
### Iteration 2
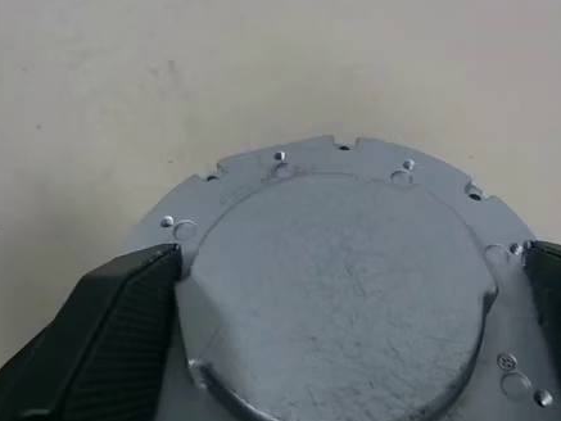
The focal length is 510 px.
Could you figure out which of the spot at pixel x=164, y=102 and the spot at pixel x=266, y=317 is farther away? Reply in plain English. Comparing the spot at pixel x=164, y=102 with the spot at pixel x=266, y=317, the object at greater depth is the spot at pixel x=164, y=102.

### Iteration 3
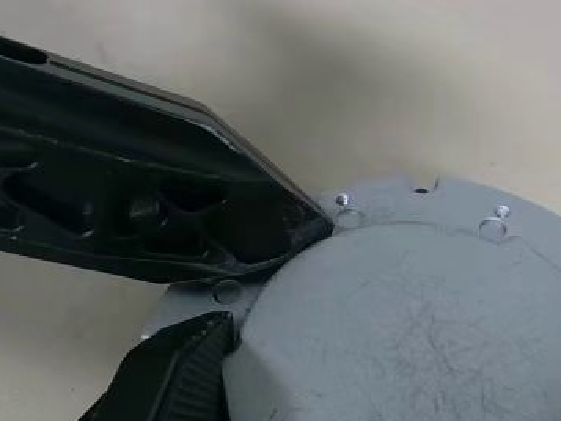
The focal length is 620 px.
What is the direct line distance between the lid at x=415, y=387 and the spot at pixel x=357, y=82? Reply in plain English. The estimated distance from the spot at pixel x=357, y=82 to the lid at x=415, y=387 is 0.113 m.
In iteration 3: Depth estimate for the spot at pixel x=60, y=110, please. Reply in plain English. Looking through the camera, the spot at pixel x=60, y=110 is about 0.081 m away.
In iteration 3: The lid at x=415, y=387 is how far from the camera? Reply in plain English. The distance from the camera to the lid at x=415, y=387 comes out to 0.083 m.
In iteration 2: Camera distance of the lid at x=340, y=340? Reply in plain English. The camera sees the lid at x=340, y=340 at a depth of 0.083 m.
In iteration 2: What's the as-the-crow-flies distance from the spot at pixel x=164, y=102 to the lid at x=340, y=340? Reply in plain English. A straight line from the spot at pixel x=164, y=102 to the lid at x=340, y=340 would be 0.106 m long.
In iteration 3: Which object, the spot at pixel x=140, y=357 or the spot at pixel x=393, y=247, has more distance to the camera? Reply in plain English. Of the pair the spot at pixel x=140, y=357 and the spot at pixel x=393, y=247, the one farther out is the spot at pixel x=393, y=247.
